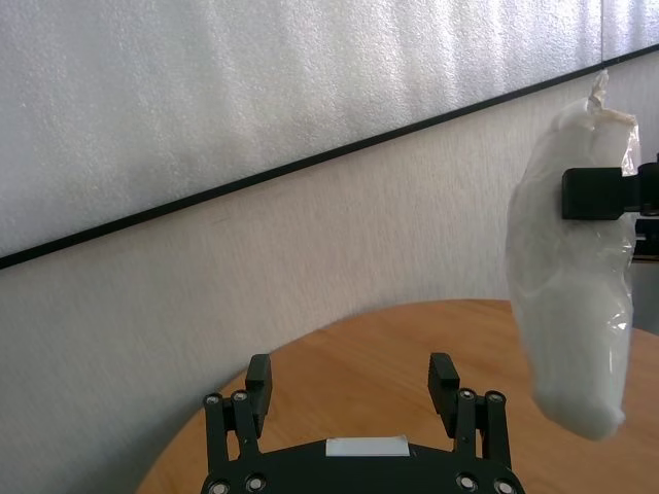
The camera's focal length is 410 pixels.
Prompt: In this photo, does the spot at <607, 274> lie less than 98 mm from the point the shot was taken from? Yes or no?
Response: No

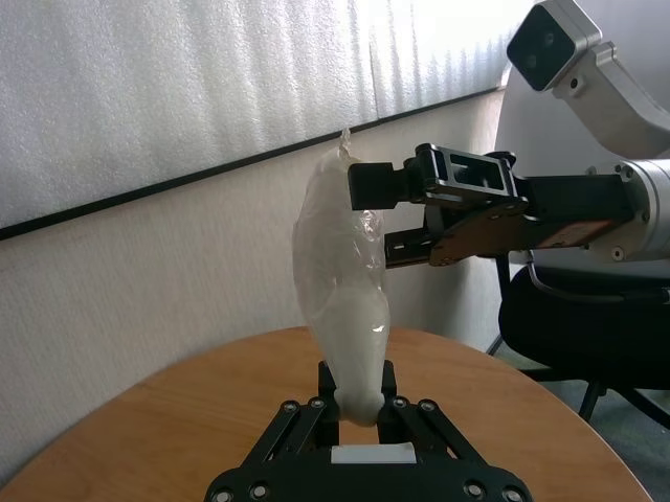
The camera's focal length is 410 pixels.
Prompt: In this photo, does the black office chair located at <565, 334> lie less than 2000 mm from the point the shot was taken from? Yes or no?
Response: Yes

